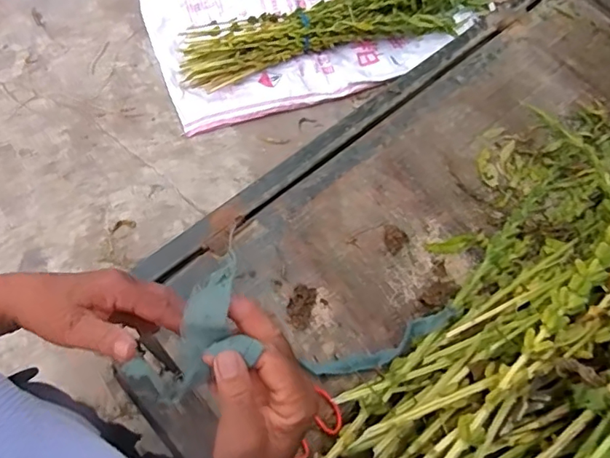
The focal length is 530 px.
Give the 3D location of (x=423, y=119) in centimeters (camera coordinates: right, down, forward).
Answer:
(23.2, -21.9, 107.4)

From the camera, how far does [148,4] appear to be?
5.520 feet

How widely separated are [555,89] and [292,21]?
810 millimetres

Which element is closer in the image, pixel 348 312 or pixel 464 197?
pixel 348 312

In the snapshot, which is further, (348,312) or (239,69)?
(239,69)

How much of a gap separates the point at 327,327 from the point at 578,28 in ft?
3.010

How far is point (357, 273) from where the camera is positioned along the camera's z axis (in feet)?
3.059

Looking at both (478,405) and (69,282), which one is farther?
(478,405)

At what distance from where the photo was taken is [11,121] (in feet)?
4.751

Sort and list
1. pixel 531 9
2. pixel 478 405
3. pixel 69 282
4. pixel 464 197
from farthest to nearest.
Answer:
1. pixel 531 9
2. pixel 464 197
3. pixel 478 405
4. pixel 69 282

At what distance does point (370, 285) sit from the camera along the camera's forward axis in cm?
92.8

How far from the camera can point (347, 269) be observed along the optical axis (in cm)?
93.1

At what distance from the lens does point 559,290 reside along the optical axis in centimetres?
78.8

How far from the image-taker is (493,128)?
1.100 metres

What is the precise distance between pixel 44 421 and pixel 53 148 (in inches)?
52.13

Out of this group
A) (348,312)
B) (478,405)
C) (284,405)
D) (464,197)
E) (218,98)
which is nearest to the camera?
(284,405)

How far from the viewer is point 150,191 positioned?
145.6 centimetres

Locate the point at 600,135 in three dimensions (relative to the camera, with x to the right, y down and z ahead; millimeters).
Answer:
(588, -190, 1133)

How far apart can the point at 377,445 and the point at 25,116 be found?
4.338ft

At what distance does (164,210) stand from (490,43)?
909 millimetres

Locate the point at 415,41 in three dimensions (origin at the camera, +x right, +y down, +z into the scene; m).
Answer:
(0.367, -0.637, 1.805)

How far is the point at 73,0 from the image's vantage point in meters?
1.637

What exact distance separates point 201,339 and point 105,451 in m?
0.090
